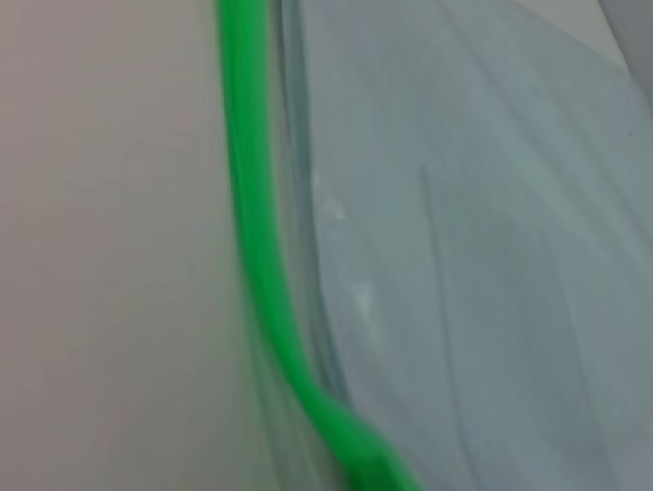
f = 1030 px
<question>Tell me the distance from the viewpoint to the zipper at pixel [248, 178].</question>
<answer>That's 25.6 centimetres.</answer>
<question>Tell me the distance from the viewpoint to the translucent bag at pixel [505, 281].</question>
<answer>That's 31.0 centimetres.</answer>
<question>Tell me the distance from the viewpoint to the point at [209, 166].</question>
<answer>That's 24.9 centimetres.</answer>
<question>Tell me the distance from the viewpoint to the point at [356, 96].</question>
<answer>That's 30.2 centimetres.</answer>
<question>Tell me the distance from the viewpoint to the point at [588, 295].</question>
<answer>That's 34.1 centimetres.</answer>
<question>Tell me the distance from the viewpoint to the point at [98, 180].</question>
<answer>That's 22.6 centimetres.</answer>
